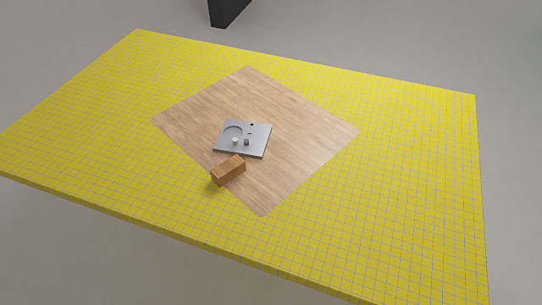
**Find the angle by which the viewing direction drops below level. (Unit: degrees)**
48 degrees.

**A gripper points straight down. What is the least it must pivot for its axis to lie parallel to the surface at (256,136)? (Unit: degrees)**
89 degrees.

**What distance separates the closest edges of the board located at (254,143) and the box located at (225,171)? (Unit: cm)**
1.9 centimeters.

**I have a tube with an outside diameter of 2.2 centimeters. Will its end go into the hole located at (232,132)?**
Yes.

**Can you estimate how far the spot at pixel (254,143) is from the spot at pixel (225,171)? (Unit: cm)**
11.4 centimeters.

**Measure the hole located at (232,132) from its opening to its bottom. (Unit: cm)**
0.6 centimeters.

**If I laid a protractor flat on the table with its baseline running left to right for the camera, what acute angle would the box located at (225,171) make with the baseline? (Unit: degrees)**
41 degrees.

